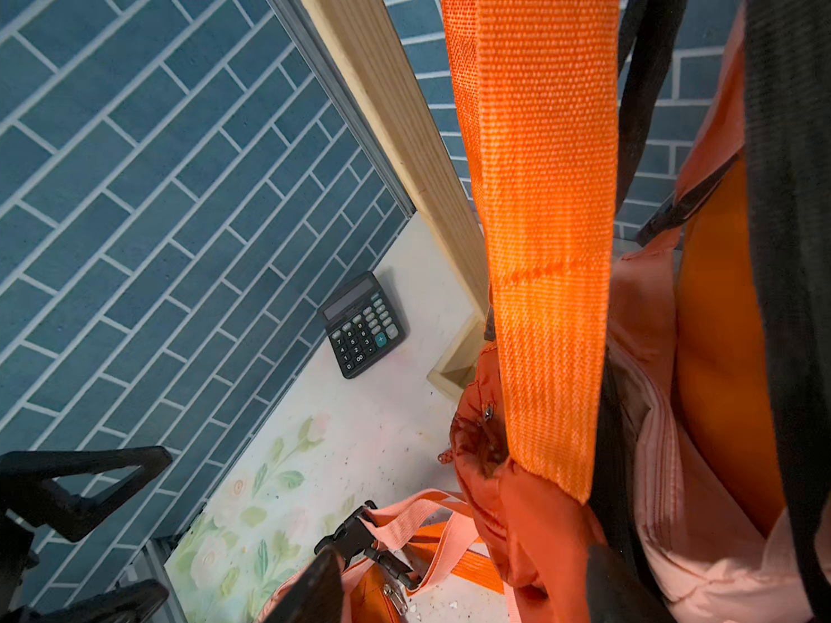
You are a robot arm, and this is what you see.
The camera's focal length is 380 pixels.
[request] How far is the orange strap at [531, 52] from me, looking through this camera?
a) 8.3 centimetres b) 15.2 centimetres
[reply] a) 8.3 centimetres
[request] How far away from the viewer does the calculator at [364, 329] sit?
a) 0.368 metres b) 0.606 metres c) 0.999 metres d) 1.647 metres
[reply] b) 0.606 metres
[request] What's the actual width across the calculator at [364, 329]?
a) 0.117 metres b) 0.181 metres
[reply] a) 0.117 metres
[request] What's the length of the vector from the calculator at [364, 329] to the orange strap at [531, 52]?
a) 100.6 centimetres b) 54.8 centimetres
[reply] b) 54.8 centimetres
